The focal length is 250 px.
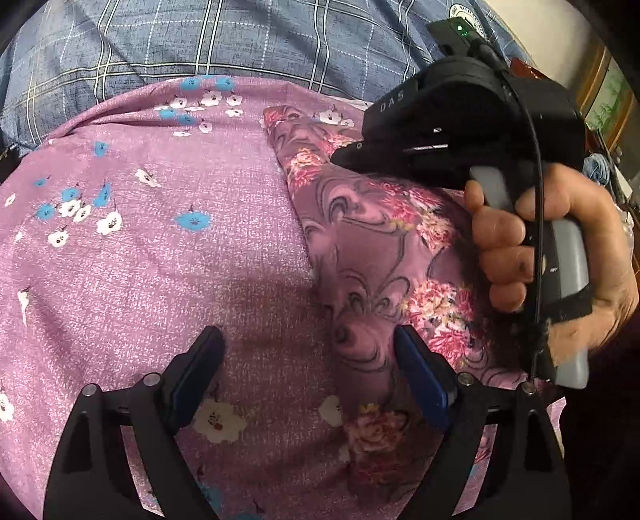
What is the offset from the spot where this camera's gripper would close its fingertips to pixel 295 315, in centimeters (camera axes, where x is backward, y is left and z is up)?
(-0.1, 0.6, 0.5)

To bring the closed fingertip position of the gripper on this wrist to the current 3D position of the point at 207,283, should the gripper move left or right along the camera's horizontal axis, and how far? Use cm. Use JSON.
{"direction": "left", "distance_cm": 5.5}

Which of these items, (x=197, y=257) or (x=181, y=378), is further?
(x=197, y=257)

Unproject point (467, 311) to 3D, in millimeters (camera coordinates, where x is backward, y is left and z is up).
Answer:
(-105, -82, -25)

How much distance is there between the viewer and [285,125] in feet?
0.666

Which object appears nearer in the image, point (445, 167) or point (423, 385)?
point (423, 385)

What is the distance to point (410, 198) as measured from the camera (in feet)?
0.443

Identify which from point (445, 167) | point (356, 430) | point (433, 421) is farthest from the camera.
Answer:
point (445, 167)

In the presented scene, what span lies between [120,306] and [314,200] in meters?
0.128

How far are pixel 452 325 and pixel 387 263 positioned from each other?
1.78 inches

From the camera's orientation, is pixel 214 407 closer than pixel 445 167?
Yes

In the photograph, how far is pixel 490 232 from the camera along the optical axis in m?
0.089

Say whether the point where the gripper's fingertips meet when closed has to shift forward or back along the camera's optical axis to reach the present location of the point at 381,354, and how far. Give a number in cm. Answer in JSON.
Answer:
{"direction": "back", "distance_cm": 3.5}

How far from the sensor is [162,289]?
0.384 feet

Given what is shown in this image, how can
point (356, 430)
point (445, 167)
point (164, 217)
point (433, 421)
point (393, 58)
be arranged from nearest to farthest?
point (433, 421), point (356, 430), point (445, 167), point (164, 217), point (393, 58)

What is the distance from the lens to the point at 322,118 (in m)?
0.278

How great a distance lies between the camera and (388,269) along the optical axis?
109 mm

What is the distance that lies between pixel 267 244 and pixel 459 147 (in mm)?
129

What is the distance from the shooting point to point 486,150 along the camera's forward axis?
3.50 inches

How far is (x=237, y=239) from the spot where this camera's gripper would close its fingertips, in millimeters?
69

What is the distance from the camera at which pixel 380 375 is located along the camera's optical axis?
92 millimetres

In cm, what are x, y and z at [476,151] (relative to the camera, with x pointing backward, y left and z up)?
(-9.4, -8.6, 5.6)

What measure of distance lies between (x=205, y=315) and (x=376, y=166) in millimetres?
135

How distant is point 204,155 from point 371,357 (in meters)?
0.212

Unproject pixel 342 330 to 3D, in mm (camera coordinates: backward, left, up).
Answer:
(-107, -15, -31)

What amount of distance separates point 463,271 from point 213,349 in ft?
0.424

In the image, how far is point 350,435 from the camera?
0.091 m
